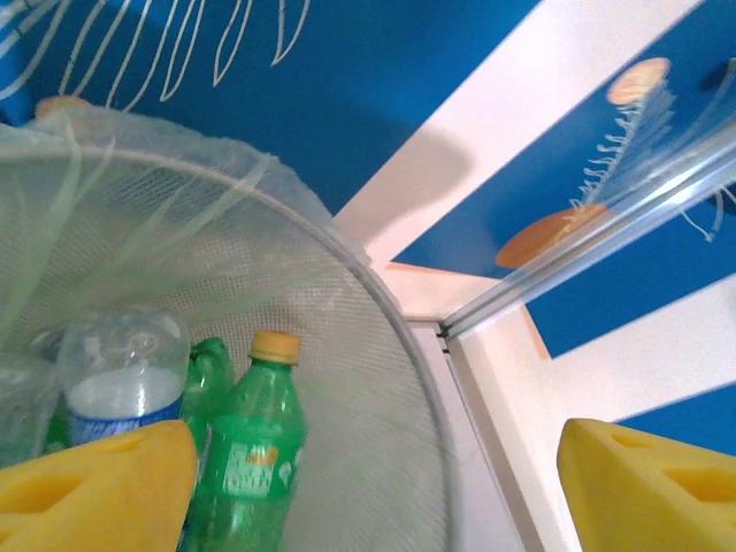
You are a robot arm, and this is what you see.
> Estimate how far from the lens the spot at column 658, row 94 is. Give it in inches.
16.6 in.
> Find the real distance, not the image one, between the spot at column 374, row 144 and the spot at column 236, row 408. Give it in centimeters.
23.0 cm.
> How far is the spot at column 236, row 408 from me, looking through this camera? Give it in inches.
10.5 in.
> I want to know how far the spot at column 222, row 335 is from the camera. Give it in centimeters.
31.5 cm.
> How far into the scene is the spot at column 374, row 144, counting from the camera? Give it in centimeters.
37.3 cm.
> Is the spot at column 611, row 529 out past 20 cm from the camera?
No.
